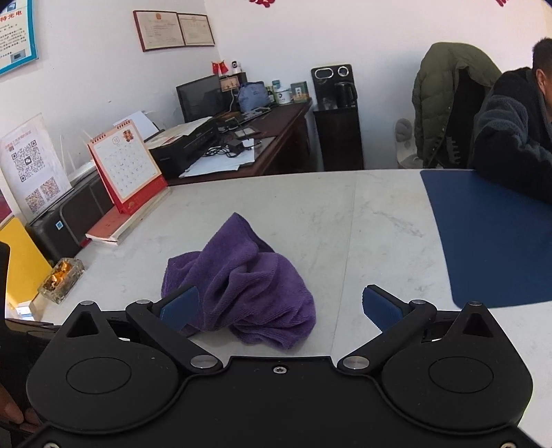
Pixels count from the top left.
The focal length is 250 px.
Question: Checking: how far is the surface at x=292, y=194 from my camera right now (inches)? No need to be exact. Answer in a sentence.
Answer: From where the picture was taken, the surface at x=292, y=194 is about 23 inches away.

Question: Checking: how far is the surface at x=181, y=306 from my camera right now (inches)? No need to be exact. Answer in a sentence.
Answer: From where the picture was taken, the surface at x=181, y=306 is about 4 inches away.

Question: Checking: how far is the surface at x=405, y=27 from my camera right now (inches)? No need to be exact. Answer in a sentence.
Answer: From where the picture was taken, the surface at x=405, y=27 is about 49 inches away.

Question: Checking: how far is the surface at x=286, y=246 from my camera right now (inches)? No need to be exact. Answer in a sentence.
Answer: From where the picture was taken, the surface at x=286, y=246 is about 17 inches away.

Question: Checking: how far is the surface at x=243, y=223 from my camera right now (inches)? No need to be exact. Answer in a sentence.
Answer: From where the picture was taken, the surface at x=243, y=223 is about 16 inches away.

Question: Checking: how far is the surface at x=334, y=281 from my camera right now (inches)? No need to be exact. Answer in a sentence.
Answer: From where the picture was taken, the surface at x=334, y=281 is about 14 inches away.

